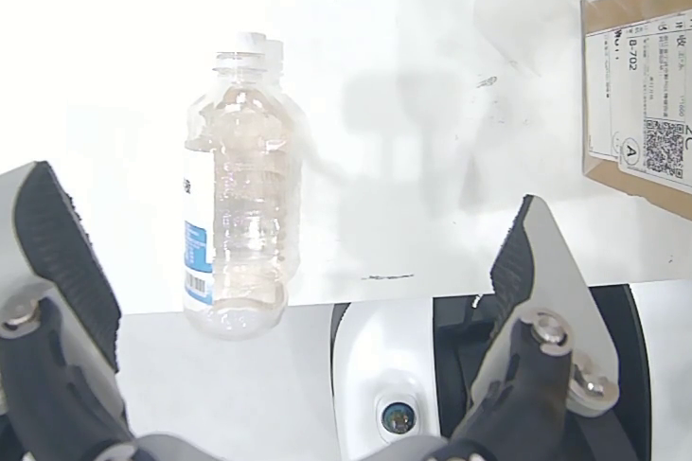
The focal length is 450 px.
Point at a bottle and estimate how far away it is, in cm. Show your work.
Position in the image: (240, 130)
Endpoints: (184, 184), (290, 186)
Apparent size = √((290 - 184)² + (186 - 184)²) = 106 px
Physical size ≈ 6.7 cm
Depth = focal length · physical size / apparent size = 450 · 6.7 / 106 = 28.4 cm
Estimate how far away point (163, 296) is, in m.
0.331
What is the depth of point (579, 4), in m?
0.273
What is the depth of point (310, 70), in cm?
29.3
